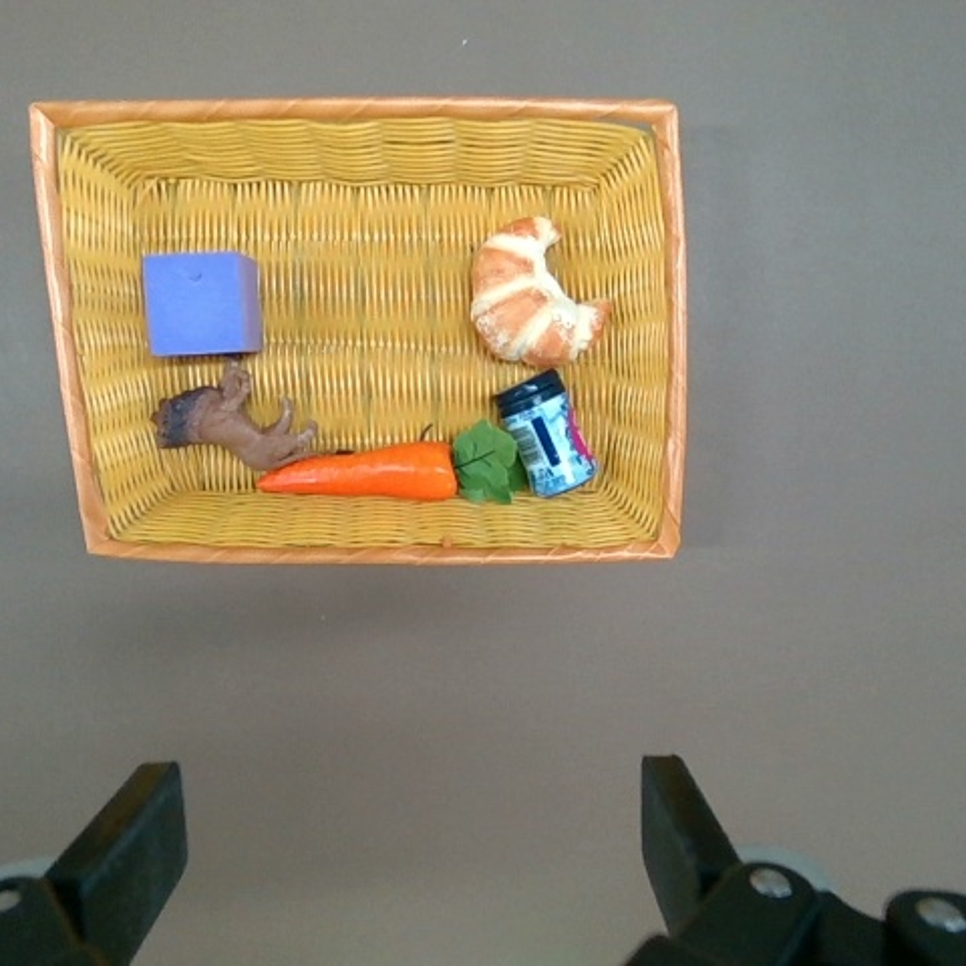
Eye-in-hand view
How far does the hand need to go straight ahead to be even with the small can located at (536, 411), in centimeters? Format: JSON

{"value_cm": 36.1}

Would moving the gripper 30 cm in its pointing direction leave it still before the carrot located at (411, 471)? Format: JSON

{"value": true}

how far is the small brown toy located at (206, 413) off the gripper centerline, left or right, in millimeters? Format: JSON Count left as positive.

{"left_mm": 164}

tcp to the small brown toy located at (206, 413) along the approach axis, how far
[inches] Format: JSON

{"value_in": 14.9}

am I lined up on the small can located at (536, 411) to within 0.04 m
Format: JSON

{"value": false}

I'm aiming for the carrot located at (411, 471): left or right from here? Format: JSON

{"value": "left"}

